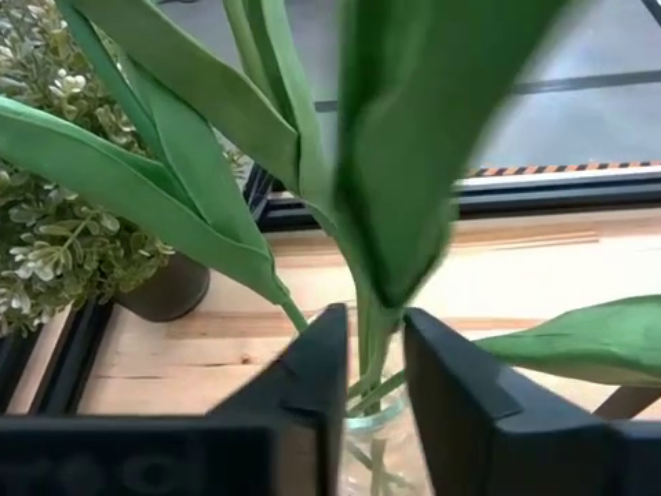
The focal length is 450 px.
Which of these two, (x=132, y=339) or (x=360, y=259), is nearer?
(x=360, y=259)

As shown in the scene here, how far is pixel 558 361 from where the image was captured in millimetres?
87

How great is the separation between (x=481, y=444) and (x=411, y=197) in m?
0.05

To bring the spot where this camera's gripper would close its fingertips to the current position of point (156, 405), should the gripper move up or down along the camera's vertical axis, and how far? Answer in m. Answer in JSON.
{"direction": "down", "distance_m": 0.086}

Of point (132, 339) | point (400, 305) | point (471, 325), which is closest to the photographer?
point (400, 305)

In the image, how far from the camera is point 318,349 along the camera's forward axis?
0.262ft

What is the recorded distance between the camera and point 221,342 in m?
0.32

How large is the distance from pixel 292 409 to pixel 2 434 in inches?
1.33

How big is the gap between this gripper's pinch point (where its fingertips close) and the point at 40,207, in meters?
0.15

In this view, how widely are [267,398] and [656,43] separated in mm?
2320

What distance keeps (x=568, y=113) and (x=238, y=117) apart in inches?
71.13

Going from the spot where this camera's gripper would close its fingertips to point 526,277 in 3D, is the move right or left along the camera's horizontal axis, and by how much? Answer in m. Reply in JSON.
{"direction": "right", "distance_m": 0.128}

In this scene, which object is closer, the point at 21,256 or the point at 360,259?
the point at 360,259

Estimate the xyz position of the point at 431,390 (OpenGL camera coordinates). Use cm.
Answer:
(2.0, -2.8, -8.7)

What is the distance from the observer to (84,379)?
0.32 m

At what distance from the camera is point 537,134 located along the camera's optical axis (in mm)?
1569

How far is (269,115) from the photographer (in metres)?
0.10

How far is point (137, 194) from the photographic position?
0.10 meters

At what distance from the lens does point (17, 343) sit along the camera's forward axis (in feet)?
1.08

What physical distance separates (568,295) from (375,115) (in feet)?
0.89

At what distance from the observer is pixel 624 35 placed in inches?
71.85

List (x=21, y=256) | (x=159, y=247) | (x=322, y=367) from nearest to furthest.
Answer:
(x=322, y=367) → (x=21, y=256) → (x=159, y=247)

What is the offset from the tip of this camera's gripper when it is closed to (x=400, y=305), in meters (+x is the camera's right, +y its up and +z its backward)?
(0.005, 0.005, -0.005)

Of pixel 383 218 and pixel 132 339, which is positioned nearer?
pixel 383 218

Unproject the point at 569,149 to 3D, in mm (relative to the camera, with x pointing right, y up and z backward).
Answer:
(820, 337, -1504)

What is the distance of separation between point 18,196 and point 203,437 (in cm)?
19.5

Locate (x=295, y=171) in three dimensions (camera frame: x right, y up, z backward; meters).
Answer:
(-0.009, 0.020, -0.115)
